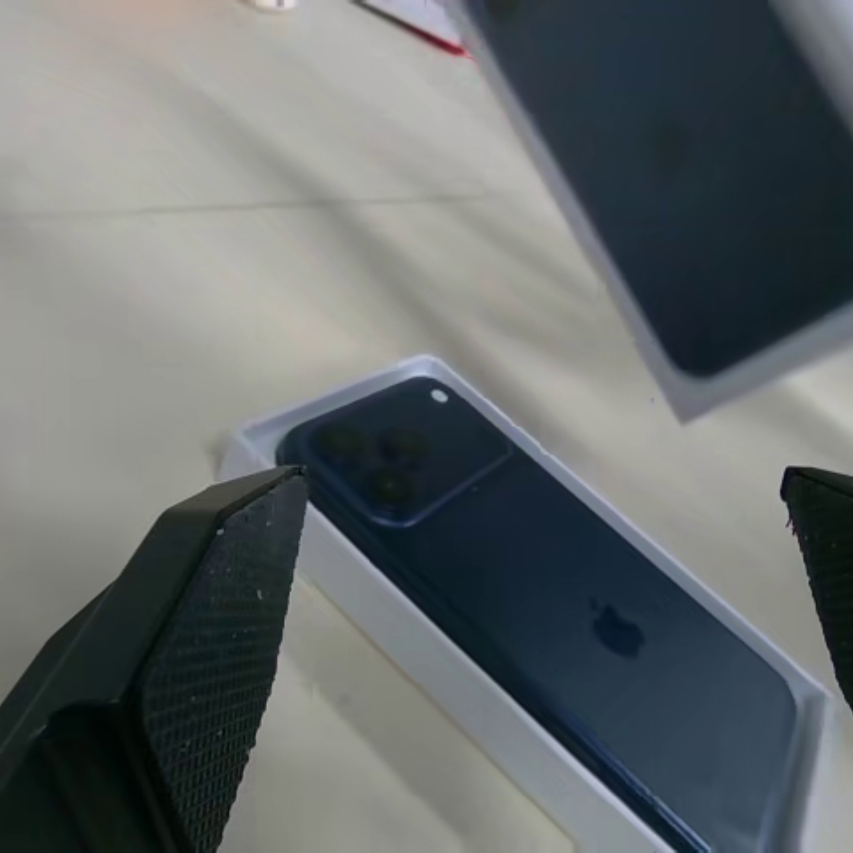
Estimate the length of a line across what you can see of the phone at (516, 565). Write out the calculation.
True span ~ 15.7 cm
Endpoints: (344, 405), (782, 813)
Span in pixels = sqrt((782 - 344)**2 + (813 - 405)**2) = 599 px
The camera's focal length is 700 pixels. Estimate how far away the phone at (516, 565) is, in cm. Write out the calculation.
Distance = focal length * true span / span in pixels = 700 * 15.7 / 599 = 18.3 cm
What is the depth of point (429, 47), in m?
0.653
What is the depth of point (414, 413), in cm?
21.7
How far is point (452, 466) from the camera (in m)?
0.207
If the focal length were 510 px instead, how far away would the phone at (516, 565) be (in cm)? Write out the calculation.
Distance = focal length * true span / span in pixels = 510 * 15.7 / 599 = 13.4 cm
